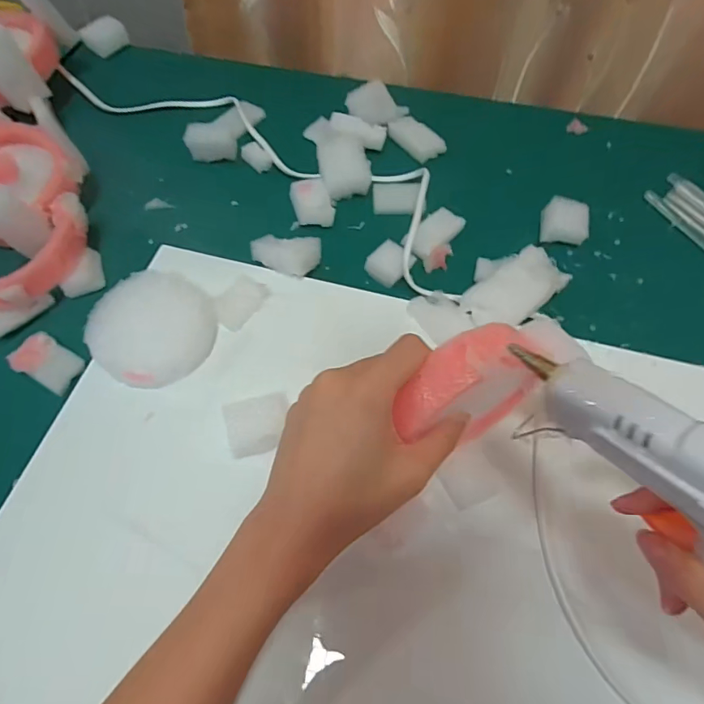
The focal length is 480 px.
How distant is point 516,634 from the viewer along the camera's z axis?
0.864 feet

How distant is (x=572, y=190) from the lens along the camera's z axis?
16.94 inches

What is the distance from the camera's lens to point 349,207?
1.362 ft

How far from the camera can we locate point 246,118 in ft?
1.498

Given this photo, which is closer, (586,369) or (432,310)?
(586,369)

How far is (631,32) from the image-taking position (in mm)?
465

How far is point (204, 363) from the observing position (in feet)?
1.097

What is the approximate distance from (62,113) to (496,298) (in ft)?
1.478

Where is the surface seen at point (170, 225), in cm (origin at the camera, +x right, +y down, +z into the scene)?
(-15.3, -10.7, 40.4)

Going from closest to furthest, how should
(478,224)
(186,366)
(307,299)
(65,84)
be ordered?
1. (186,366)
2. (307,299)
3. (478,224)
4. (65,84)

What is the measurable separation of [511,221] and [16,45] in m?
0.442

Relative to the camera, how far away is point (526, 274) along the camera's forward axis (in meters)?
0.355

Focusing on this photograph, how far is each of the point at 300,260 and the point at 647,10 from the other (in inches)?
16.17

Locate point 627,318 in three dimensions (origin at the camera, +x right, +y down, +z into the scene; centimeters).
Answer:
(21.3, -2.6, 36.9)

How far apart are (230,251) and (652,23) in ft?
1.477

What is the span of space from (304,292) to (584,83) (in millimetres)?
407

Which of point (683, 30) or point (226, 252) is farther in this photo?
point (683, 30)

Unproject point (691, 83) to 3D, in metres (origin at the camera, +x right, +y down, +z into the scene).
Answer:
(0.334, -0.264, 0.470)

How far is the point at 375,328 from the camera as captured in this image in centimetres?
35.8

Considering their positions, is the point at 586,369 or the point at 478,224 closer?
the point at 586,369

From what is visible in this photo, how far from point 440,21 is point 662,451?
0.491 meters

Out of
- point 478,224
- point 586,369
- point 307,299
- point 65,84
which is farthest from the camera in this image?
point 65,84

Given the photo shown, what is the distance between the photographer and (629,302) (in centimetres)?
37.5
